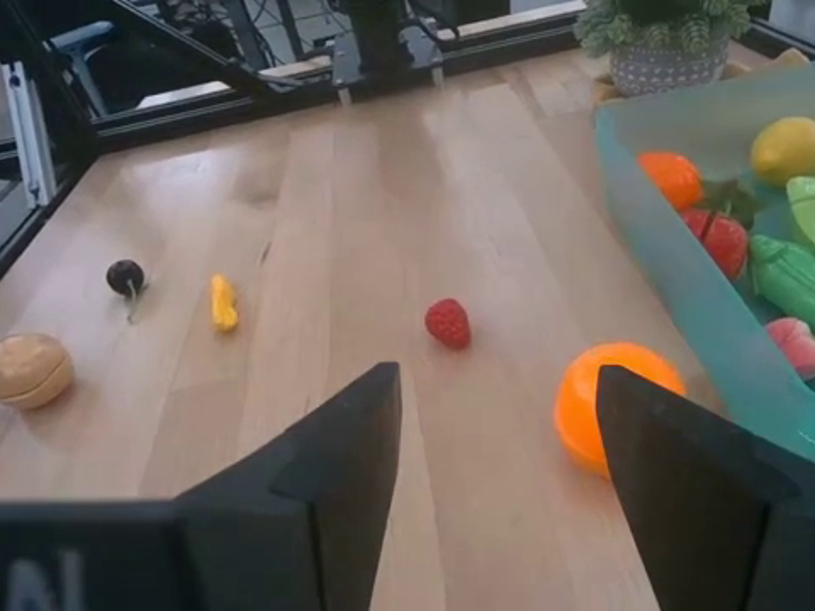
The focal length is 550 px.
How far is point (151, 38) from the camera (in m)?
0.57
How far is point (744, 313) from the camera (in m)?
0.21
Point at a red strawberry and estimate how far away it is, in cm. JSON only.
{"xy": [445, 316], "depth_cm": 30.3}
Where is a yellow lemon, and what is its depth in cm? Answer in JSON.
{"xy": [792, 145], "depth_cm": 33.9}
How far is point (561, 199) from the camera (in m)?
0.40
